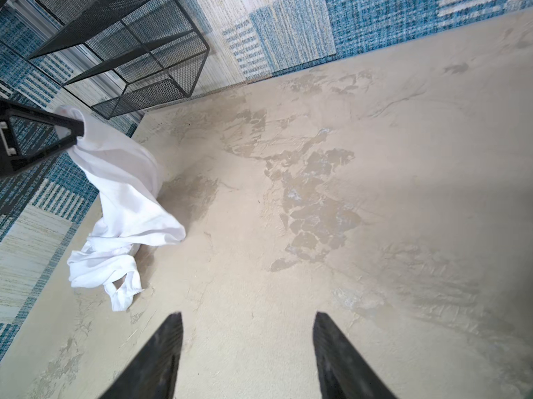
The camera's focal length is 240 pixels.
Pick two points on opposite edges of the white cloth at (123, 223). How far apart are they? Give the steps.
Real span: about 26.1 cm
Edges: (116, 130), (130, 303)
Apparent span = sqrt((130 - 116)^2 + (303 - 130)^2) = 174 px
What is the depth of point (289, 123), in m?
0.386
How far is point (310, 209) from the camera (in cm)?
29.6
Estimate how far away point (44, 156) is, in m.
0.220
